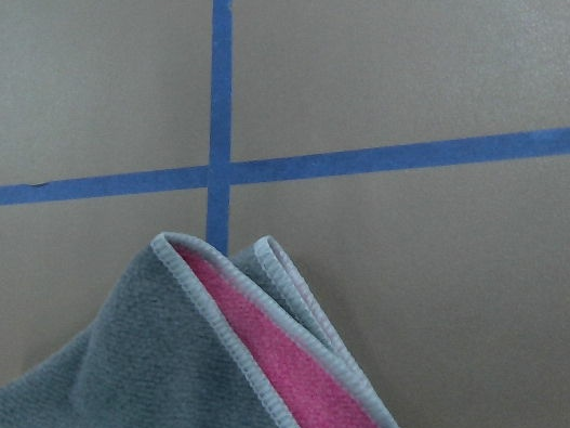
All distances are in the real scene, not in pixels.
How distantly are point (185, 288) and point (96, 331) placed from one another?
0.039 meters

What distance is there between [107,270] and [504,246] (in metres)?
0.162

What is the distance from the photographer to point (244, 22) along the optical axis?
231 mm

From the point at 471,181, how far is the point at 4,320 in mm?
210

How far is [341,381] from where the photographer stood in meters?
0.162

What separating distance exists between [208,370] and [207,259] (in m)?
0.038

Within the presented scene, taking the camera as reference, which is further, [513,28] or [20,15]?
[20,15]

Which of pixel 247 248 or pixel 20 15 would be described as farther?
pixel 20 15

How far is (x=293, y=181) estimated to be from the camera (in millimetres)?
205

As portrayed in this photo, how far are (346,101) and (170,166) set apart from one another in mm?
83

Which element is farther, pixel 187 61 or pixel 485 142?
pixel 187 61

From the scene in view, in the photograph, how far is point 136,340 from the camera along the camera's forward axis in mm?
180

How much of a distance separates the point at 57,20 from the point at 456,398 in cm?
26.3

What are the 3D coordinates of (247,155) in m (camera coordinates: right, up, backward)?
(-0.016, 0.025, -0.214)

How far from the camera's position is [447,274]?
18.2cm

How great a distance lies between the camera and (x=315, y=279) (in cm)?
19.4

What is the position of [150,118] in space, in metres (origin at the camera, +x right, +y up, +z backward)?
(-0.063, 0.045, -0.232)

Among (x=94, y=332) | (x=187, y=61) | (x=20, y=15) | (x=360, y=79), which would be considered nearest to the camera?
(x=94, y=332)

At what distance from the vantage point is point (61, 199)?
23.5 cm

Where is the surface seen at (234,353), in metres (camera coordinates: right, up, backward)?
(-0.018, -0.048, -0.175)

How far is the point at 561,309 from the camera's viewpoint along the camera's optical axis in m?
0.170

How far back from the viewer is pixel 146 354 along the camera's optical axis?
17.9cm

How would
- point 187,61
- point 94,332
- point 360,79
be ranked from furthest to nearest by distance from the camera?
1. point 187,61
2. point 360,79
3. point 94,332
